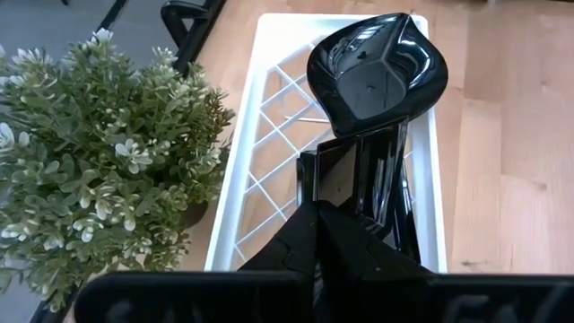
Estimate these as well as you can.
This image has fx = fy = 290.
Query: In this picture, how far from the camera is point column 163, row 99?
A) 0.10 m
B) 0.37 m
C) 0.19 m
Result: C) 0.19 m
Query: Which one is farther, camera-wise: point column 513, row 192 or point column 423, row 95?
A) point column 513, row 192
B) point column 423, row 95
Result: A) point column 513, row 192
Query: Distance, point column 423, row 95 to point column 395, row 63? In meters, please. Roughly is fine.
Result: 0.02 m
